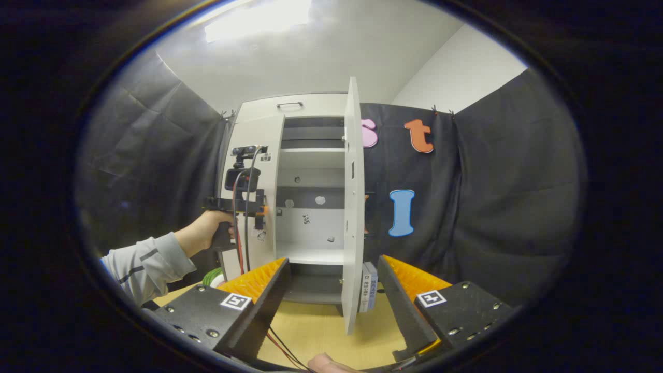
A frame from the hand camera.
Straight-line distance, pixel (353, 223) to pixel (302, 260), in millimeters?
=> 328
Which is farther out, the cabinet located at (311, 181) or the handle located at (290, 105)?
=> cabinet
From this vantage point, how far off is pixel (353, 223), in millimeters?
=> 330
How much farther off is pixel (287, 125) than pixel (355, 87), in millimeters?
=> 329
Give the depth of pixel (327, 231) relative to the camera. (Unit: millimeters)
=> 834
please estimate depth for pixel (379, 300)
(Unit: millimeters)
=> 617
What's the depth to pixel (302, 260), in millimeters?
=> 534
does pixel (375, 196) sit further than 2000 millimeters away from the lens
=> No.
